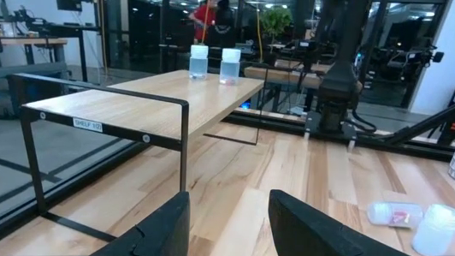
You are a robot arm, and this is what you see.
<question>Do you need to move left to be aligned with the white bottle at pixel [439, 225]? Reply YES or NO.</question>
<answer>NO</answer>
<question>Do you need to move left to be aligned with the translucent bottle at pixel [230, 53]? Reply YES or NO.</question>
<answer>NO</answer>
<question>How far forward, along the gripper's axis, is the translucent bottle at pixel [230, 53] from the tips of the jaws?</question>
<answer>418 mm in the pointing direction.</answer>
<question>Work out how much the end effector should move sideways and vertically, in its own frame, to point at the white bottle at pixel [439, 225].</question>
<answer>Move the gripper 267 mm right and 133 mm down.</answer>
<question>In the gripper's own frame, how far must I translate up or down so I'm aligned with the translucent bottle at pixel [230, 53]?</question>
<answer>It's 58 mm up.</answer>
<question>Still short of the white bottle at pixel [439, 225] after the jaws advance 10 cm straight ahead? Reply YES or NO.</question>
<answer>YES</answer>
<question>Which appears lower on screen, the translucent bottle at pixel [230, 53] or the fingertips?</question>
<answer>The fingertips are lower in the shot.</answer>
